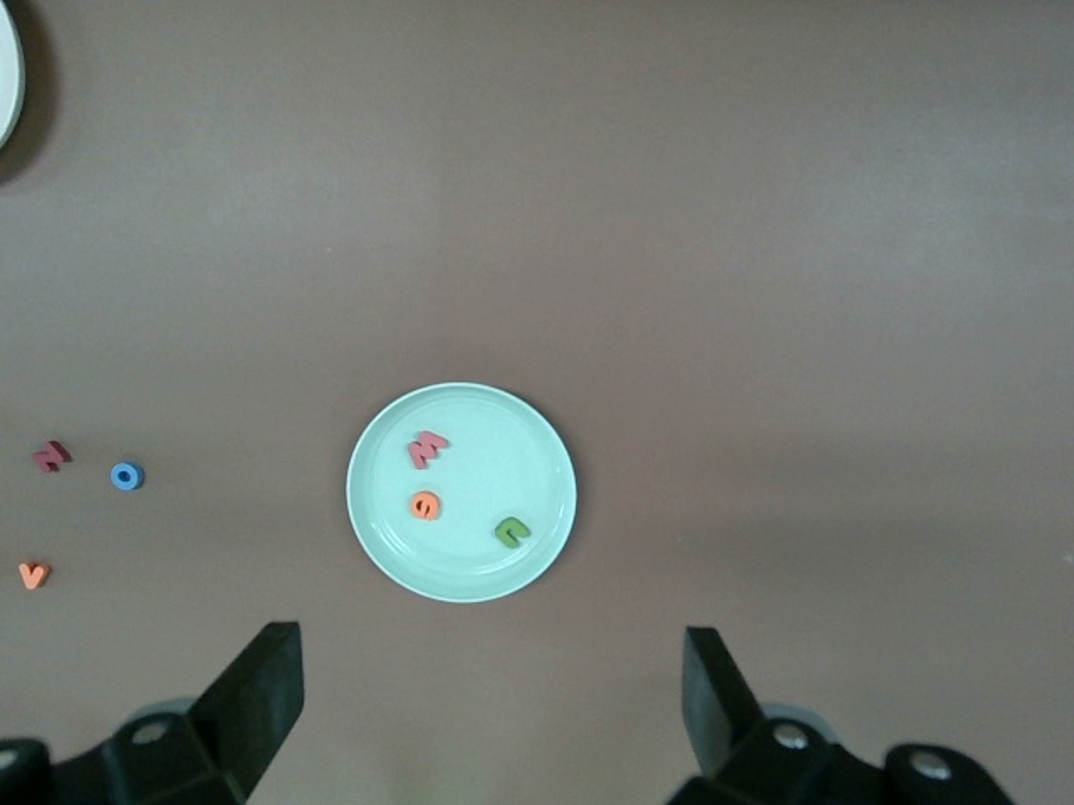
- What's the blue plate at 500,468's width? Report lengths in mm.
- The blue plate at 500,468 measures 199 mm across.
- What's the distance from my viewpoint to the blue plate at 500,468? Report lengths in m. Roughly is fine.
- The z-distance from the camera to the blue plate at 500,468 is 0.58 m.
